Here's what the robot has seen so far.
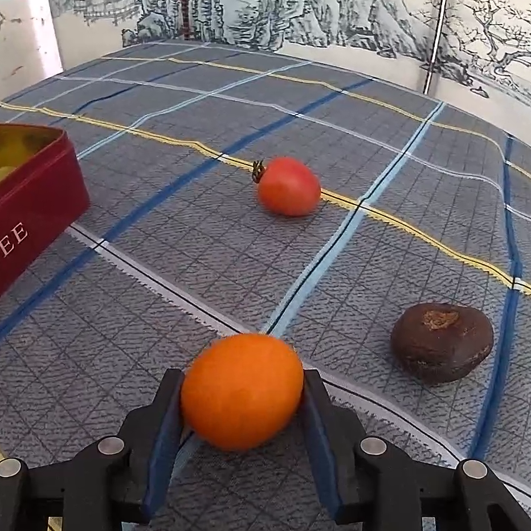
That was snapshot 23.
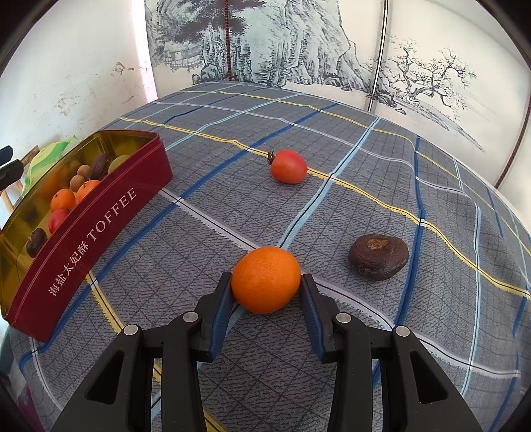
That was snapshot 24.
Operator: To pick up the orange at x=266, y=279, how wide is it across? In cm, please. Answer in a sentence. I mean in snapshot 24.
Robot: Measured across, the orange at x=266, y=279 comes to 3.9 centimeters.
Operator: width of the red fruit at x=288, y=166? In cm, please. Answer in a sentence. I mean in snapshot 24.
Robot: The physical width of the red fruit at x=288, y=166 comes out to 3.5 centimeters.
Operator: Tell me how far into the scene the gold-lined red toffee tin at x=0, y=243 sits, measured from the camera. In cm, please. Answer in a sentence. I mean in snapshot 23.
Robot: The depth of the gold-lined red toffee tin at x=0, y=243 is 14.6 centimeters.
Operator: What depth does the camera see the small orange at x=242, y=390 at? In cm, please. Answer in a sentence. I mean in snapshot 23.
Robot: The picture puts the small orange at x=242, y=390 at a depth of 9.6 centimeters.
